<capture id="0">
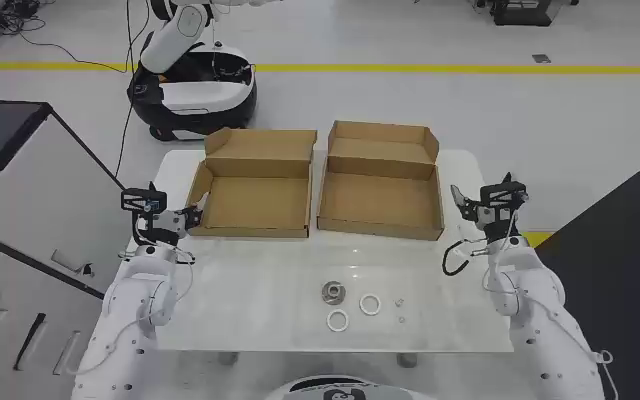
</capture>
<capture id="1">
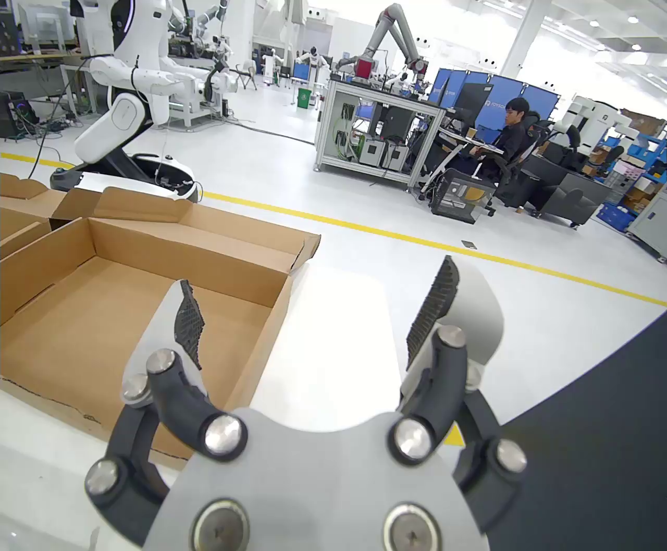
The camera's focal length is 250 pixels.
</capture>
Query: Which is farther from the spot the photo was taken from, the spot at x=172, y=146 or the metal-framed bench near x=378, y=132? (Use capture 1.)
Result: The metal-framed bench near x=378, y=132.
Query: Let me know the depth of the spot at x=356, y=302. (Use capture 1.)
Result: 0.40 meters.
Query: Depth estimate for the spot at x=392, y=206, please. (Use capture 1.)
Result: 2.47 meters.
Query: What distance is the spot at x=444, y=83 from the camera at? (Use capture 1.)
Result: 2.65 meters.
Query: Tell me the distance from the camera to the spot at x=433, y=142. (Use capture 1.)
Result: 2.81 meters.
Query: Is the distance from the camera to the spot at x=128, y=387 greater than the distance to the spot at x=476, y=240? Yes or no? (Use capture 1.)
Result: No.
